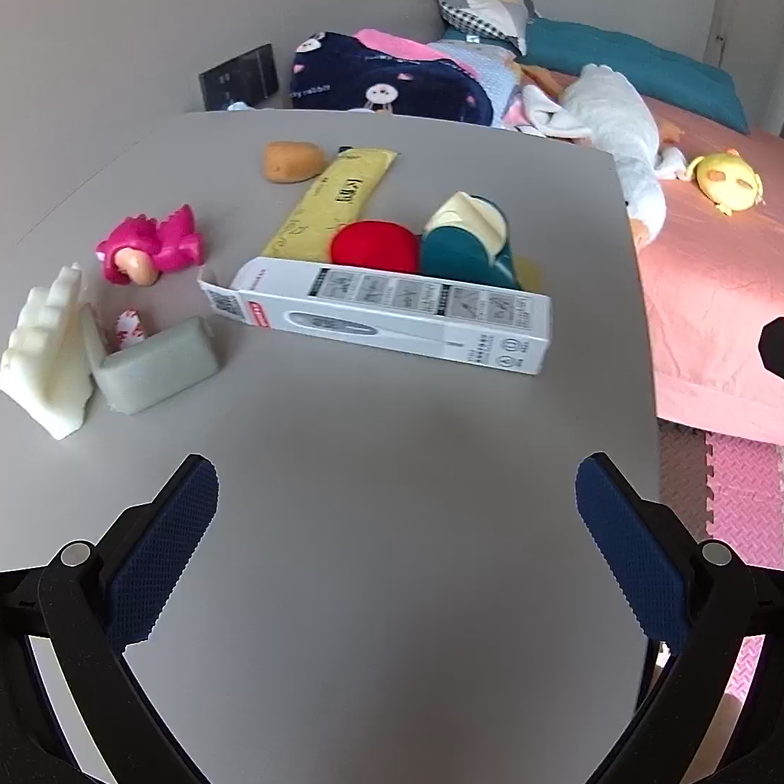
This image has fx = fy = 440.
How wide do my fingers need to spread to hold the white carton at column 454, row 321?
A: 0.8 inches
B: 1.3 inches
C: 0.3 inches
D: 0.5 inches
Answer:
B
